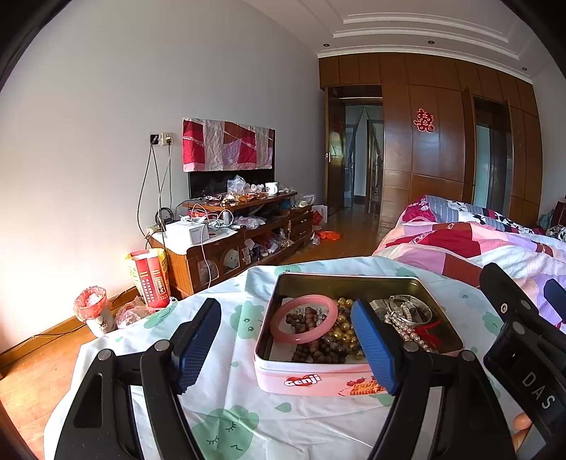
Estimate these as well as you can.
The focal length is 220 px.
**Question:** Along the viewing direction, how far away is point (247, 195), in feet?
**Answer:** Close to 4.6 ft.

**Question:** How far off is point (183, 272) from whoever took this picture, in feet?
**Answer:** The depth is 3.5 ft.

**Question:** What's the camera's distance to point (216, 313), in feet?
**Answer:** Approximately 0.3 ft.

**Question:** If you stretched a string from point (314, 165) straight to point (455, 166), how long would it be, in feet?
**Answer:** 6.5 ft or so.

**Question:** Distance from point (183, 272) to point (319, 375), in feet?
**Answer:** Straight line: 3.6 ft.

